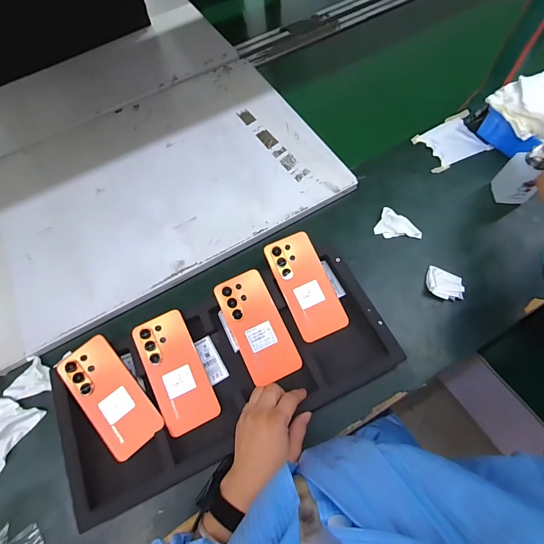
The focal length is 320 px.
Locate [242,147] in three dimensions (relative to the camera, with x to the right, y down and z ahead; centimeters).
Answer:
(-6.2, -25.8, 66.4)

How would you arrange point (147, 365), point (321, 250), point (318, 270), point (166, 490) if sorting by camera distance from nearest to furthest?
point (166, 490) < point (147, 365) < point (318, 270) < point (321, 250)

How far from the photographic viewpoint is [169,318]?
1.590 feet

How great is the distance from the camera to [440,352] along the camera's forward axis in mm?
493

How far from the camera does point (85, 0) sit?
0.781 m

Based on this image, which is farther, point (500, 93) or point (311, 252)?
point (500, 93)

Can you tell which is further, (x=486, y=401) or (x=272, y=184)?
(x=486, y=401)

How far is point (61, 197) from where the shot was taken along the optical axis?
60.7 centimetres

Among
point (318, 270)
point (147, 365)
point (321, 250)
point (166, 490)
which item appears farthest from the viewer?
point (321, 250)

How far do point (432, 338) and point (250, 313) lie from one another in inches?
11.26

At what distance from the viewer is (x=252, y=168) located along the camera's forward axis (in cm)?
63.8

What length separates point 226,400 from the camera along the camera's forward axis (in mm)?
450

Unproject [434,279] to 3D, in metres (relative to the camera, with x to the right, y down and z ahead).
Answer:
(0.265, 0.013, 0.523)

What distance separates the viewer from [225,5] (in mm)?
1015

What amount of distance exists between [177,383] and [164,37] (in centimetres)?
91.7

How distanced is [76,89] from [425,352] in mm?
1047

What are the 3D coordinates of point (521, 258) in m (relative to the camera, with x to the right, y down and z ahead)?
(0.421, -0.023, 0.540)

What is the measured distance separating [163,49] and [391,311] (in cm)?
91.8

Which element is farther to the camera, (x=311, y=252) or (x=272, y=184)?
(x=272, y=184)

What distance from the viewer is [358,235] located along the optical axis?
577 mm

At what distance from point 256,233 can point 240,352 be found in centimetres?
20.9

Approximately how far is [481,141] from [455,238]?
0.239m

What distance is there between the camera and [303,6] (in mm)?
1617
